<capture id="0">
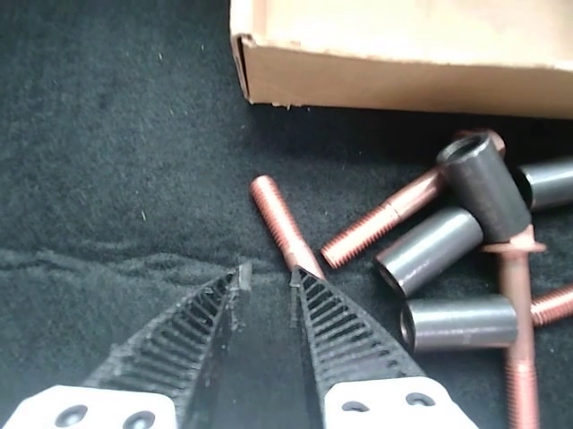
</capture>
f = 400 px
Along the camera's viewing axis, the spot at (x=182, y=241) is 5.7 inches out.
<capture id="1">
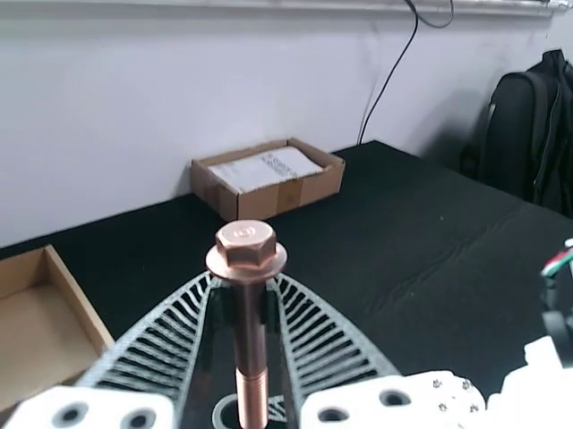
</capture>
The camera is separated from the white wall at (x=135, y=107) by 17.9 inches.
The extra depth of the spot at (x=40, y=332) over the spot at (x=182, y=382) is 9.3 inches.
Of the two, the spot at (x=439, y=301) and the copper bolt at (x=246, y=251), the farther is the spot at (x=439, y=301).
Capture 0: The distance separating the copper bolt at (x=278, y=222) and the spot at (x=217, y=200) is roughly 1.0 inches.
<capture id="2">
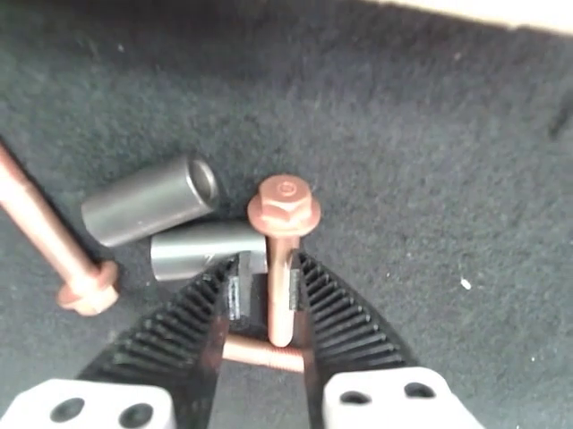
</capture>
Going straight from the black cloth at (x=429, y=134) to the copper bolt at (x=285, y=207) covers 1.7 inches.
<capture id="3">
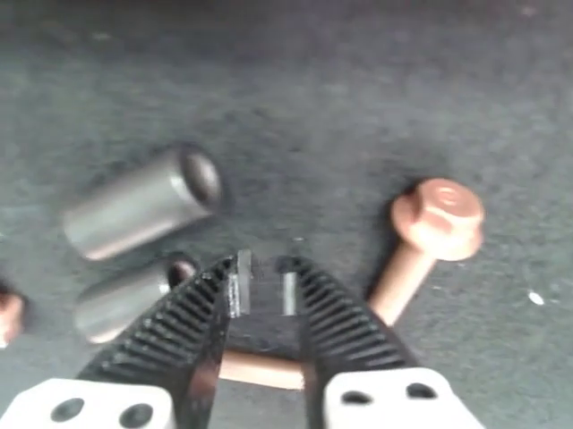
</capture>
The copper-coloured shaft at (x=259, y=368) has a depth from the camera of 5.7 inches.
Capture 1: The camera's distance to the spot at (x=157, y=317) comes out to 4.0 inches.
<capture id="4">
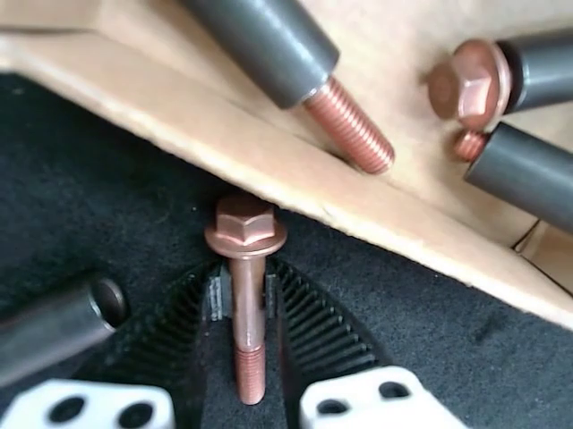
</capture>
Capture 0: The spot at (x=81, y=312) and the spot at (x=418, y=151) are 5.3 inches apart.
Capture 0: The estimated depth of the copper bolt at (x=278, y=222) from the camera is 5.5 inches.
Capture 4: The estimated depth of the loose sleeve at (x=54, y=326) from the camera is 4.6 inches.
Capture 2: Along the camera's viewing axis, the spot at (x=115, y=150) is 4.7 inches out.
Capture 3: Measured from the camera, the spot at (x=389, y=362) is 3.4 inches away.
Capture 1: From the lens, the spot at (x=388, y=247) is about 17.7 inches away.
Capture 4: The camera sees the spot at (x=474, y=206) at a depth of 5.1 inches.
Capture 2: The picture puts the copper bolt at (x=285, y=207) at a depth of 4.4 inches.
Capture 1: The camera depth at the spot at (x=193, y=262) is 15.7 inches.
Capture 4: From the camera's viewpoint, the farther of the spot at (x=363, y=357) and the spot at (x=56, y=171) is the spot at (x=56, y=171).
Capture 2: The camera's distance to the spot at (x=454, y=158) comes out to 4.3 inches.
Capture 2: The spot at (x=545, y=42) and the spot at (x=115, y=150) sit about 4.5 inches from each other.
